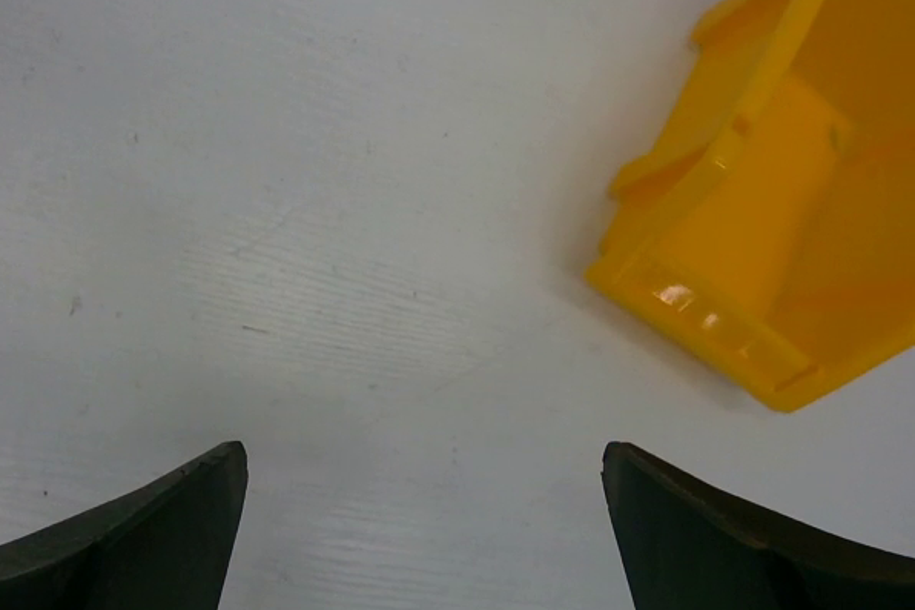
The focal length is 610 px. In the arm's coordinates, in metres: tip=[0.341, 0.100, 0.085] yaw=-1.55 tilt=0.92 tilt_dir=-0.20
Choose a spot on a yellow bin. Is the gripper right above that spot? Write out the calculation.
Yellow bin: at (771, 252)
Going straight down, the gripper lands at: (367, 417)
Gap right in the picture ≈ 0.205 m
Gap up in the picture ≈ 0.077 m
Picture right, in the arm's axes = (cos(yaw), sin(yaw)) = (cos(-1.55), sin(-1.55)) = (0.021, -1.000)
Picture up, in the arm's axes = (-sin(yaw), cos(yaw)) = (1.000, 0.021)
Move = gap right × picture right + gap up × picture up = 0.205 × (0.021, -1.000) + 0.077 × (1.000, 0.021) = (0.081, -0.203) m
Target = tip + move = (0.341, 0.100) + (0.081, -0.203) = (0.422, -0.103) m
Length of the move = √(0.081² + (-0.203)²) = 0.219 m
Lined up (within 0.02 m)? 0.219 ≥ 0.02, so no
